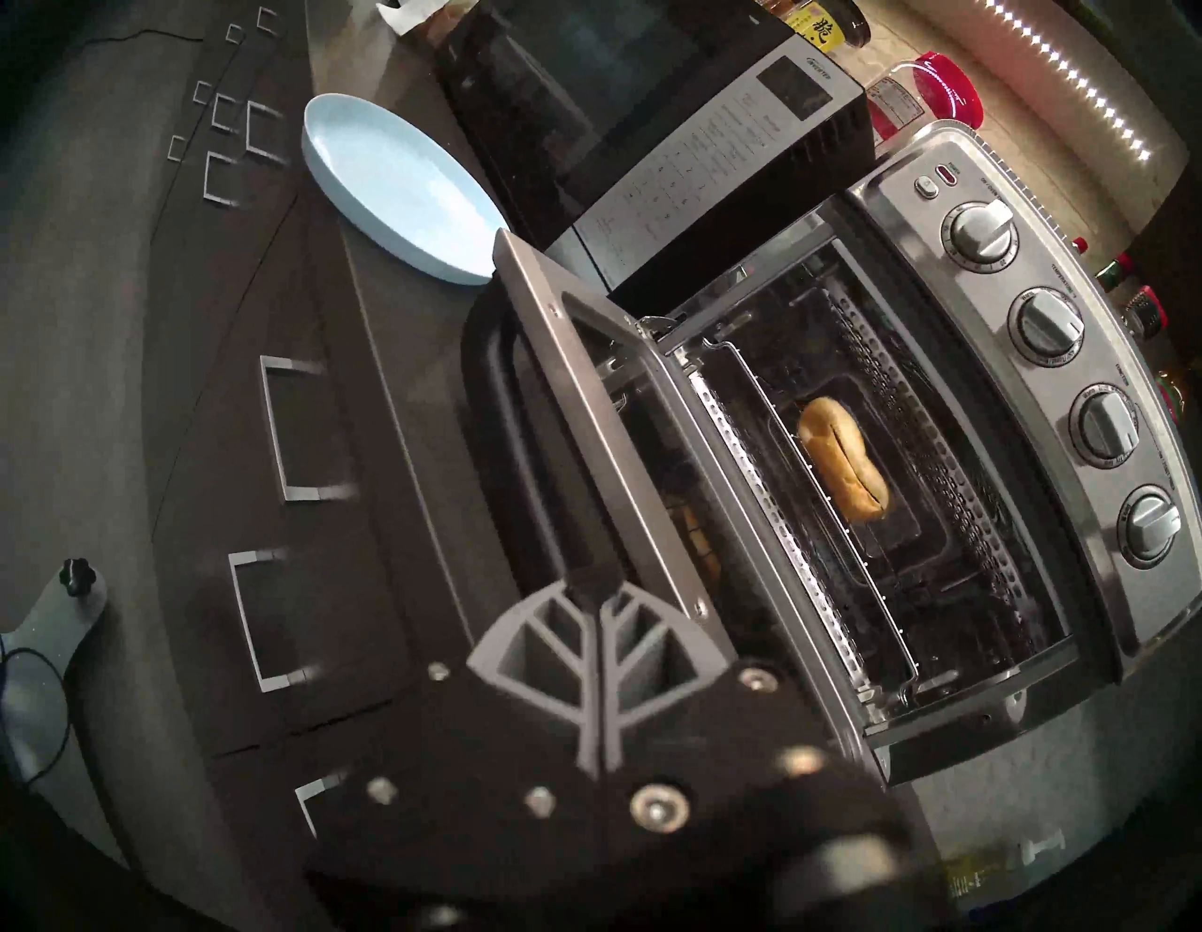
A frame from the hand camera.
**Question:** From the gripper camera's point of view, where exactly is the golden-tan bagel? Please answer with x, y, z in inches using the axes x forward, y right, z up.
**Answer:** (13.3, 7.0, 0.7)

